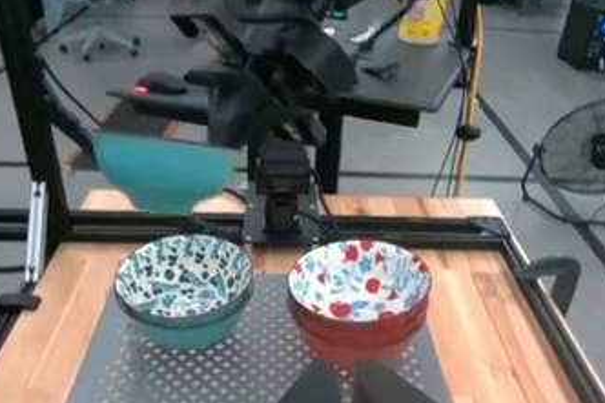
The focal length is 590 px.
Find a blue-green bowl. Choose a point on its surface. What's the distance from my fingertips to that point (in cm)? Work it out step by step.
Where the fingertips would meet: at (346, 383), depth: about 10.9 cm
Blue-green bowl: at (172, 172), depth: about 43.5 cm
Ahead = object depth - fingertip depth = 43.5 - 10.9 = 32.6 cm
Right of the fingertips: about -9.6 cm
Down from the fingertips: about -10.0 cm
Distance = sqrt(ahead^2 + right^2 + down^2) = sqrt(32.6^2 + (-9.6)^2 + (-10.0)^2) = 35.4 cm
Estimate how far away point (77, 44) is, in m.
4.631
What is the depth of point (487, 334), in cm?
80.8
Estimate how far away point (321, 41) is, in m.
0.480
